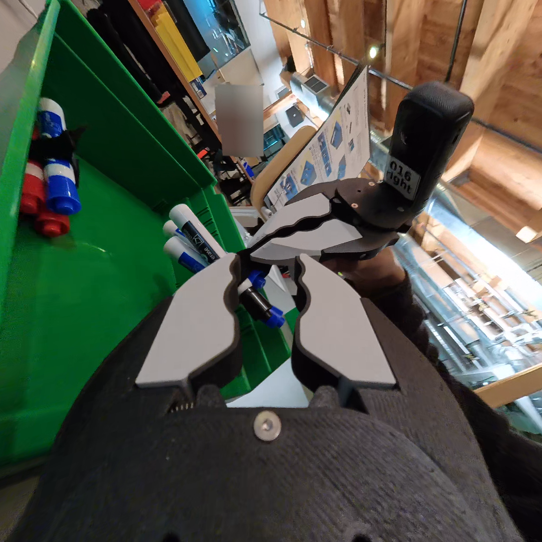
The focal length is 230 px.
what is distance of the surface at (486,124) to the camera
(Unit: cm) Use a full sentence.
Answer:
From where the picture was taken, the surface at (486,124) is about 208 cm away.
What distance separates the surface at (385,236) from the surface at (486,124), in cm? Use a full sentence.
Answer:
Measured in 3D, the distance from the surface at (385,236) to the surface at (486,124) is 297 cm.
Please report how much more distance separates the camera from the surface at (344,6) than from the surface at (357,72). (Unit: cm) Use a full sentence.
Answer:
Taking the surface at (357,72) as the reference, the surface at (344,6) is farther away by 279 cm.
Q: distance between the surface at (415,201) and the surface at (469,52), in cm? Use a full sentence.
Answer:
A straight line from the surface at (415,201) to the surface at (469,52) would be 381 cm long.
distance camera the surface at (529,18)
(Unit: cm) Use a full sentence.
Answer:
In camera coordinates, the surface at (529,18) has a depth of 191 cm.
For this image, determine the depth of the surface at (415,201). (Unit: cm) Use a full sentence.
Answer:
In this image, the depth of the surface at (415,201) is roughly 21 cm.
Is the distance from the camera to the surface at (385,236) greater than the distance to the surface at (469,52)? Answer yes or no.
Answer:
No
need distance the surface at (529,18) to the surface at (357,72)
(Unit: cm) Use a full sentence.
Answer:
The surface at (529,18) and the surface at (357,72) sit about 287 cm from each other.
